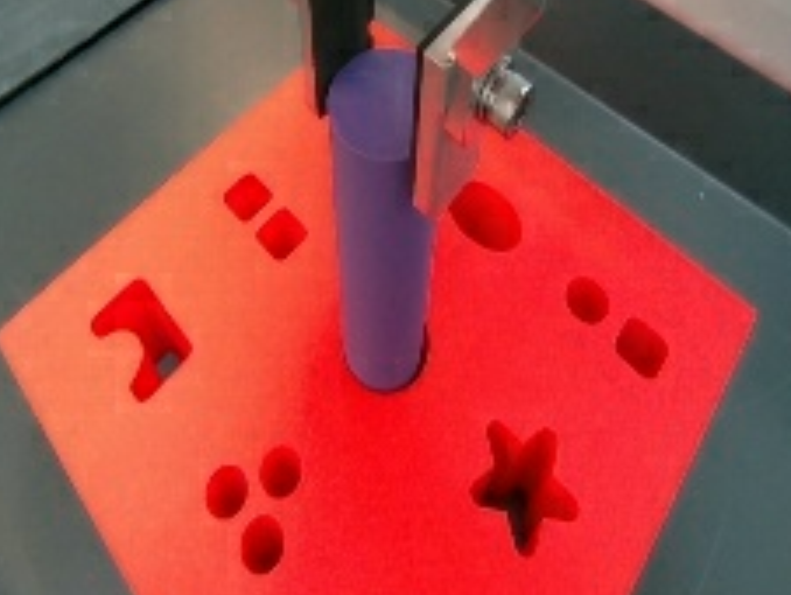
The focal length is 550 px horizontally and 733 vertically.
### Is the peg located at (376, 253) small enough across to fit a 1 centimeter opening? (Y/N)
N

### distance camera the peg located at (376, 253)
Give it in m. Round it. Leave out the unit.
0.16

